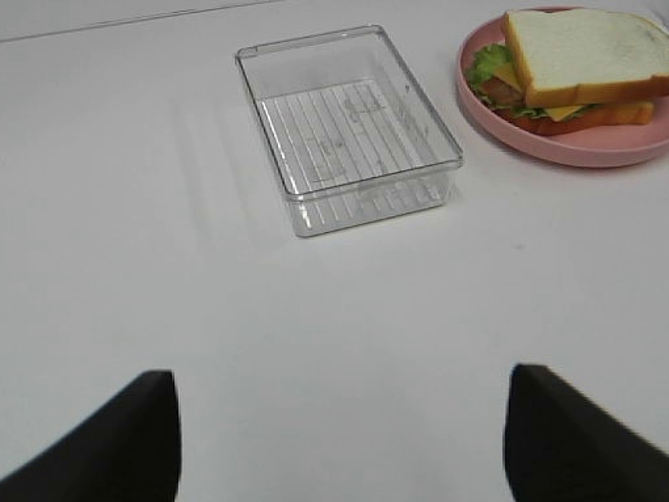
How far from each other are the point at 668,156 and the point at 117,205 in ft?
1.46

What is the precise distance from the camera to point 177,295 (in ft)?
1.46

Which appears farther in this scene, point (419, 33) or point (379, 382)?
point (419, 33)

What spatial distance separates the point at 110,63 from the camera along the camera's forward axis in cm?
62.4

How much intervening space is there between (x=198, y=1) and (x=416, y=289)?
1.427 ft

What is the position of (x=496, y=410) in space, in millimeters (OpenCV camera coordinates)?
(97, 95, 388)

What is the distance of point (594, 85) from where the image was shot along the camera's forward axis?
509 millimetres

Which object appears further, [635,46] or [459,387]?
[635,46]

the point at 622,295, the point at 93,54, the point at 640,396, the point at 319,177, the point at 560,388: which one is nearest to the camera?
the point at 560,388

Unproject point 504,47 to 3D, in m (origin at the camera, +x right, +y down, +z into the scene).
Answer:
(0.154, -0.184, 0.585)

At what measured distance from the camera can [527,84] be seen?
51.7cm

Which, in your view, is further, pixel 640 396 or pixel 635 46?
pixel 635 46

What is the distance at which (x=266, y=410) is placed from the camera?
39.0 cm

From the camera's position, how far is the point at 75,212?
1.628ft

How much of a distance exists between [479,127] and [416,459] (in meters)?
0.30

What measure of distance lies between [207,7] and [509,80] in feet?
1.11

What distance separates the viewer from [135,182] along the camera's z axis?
1.700 ft

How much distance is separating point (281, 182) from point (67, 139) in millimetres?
218

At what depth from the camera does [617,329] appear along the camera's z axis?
0.42 meters

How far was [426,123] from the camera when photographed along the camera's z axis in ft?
1.67

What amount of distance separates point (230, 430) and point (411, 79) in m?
0.31

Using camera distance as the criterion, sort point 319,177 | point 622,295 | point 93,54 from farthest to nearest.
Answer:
1. point 93,54
2. point 319,177
3. point 622,295

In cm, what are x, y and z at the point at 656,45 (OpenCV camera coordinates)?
(26.8, -17.1, 53.9)
